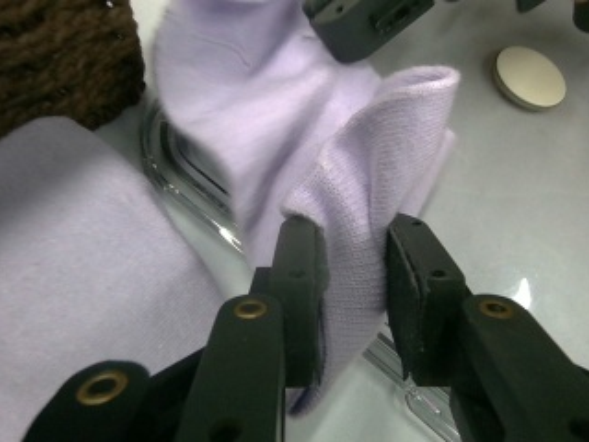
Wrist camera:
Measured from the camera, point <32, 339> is 9.7 cm away.
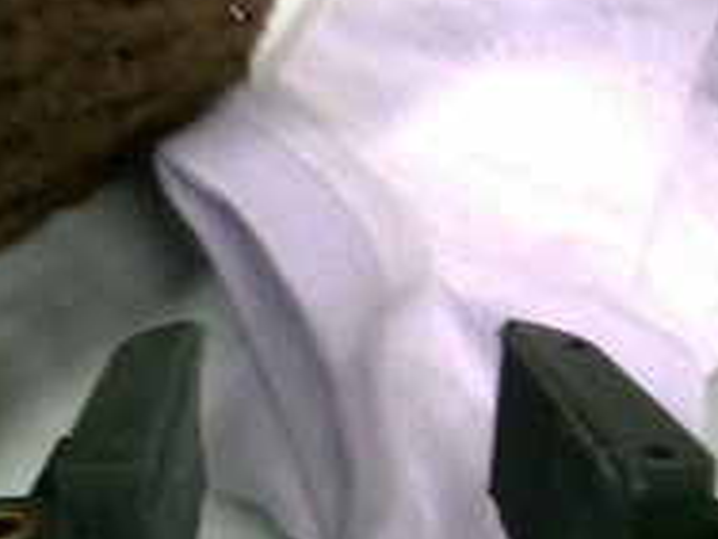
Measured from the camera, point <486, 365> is 13.1 cm away.
